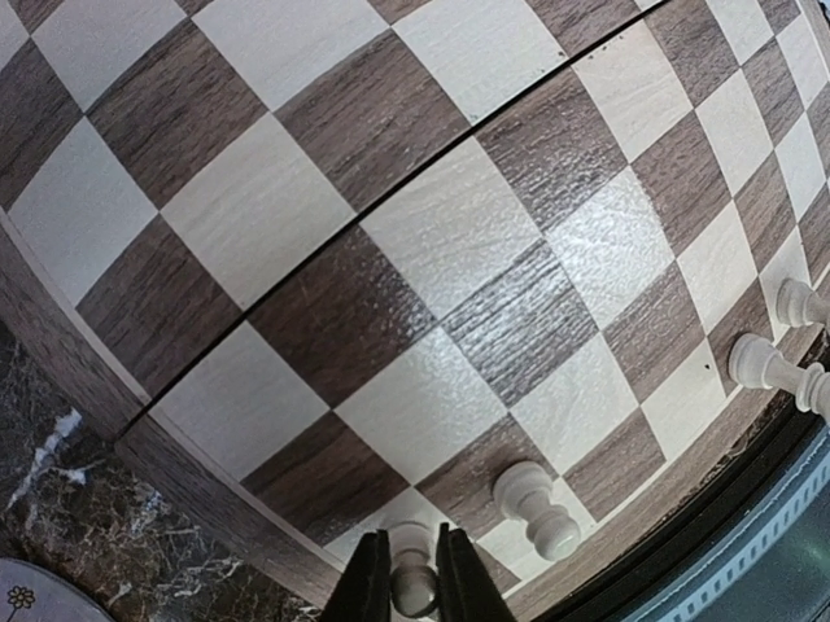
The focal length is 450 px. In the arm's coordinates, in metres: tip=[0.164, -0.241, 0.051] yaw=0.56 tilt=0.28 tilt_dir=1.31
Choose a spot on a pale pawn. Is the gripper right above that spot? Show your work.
Pale pawn: at (410, 542)
Going straight down, the gripper lands at: (401, 510)
Offset right in the image ≈ -0.002 m
Offset up in the image ≈ 0.008 m (measured parallel to the ground, though from here the point appears below the landing spot)
Image right, in the arm's axes = (cos(yaw), sin(yaw)) = (cos(0.56), sin(0.56)) = (0.847, 0.531)
Image up, in the arm's axes = (-sin(yaw), cos(yaw)) = (-0.531, 0.847)
Move = offset right * image right + offset up * image up = -0.002 * (0.847, 0.531) + 0.008 * (-0.531, 0.847) = (-0.006, 0.006) m
New position = tip + move = (0.164, -0.241) + (-0.006, 0.006) = (0.158, -0.235) m
Distance to move = sqrt((-0.006)^2 + 0.006^2) = 0.008 m
Lined up (within 0.02 m)? 0.008 < 0.02, so yes
